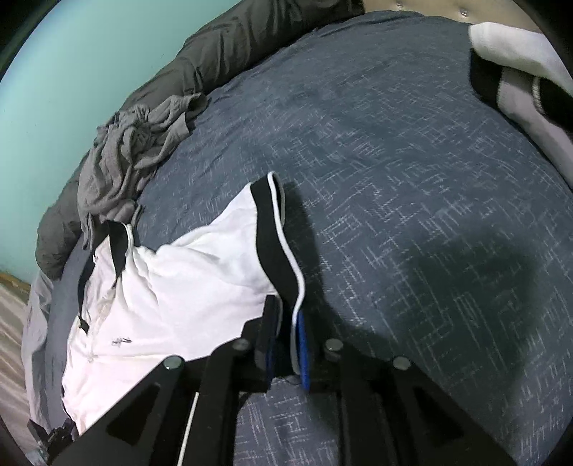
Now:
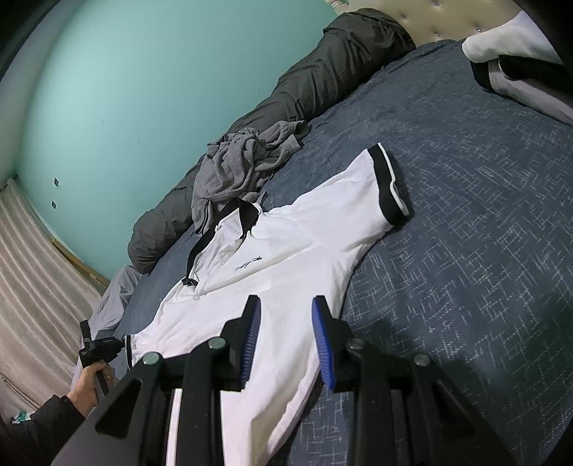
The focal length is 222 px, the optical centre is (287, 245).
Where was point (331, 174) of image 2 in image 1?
[206, 206]
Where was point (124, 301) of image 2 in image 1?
[45, 312]
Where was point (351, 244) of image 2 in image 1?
hidden
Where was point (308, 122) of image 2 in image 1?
[208, 95]
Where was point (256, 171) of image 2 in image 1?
[136, 169]
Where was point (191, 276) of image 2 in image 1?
[83, 315]
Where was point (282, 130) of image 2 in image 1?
[172, 108]
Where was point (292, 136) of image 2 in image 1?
[182, 116]
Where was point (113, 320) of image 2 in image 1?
[40, 337]
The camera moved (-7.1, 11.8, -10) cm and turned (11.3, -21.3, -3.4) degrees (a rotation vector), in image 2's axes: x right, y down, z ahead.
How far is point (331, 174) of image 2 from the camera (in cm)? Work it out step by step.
In image 1: (206, 206)
Lens distortion: small
Corrected for the turn = (206, 206) rotated by (-11.3, 21.3, 3.4) degrees = (294, 250)
Shift in y = 250 - 174 = 76 px
Pixels from centre = 250 - 245 = 5 px
Depth = (focal length * move down - pixels from centre * move ahead) / shift = (222 * 11.8 - 5 * (-10)) / 76 = (2619.6 - (-50)) / 76 = 2669.6 / 76 = 35.1 cm
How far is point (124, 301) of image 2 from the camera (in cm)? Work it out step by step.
In image 1: (45, 312)
Lens distortion: too large to triangulate
Estimated depth ~ 113.0 cm
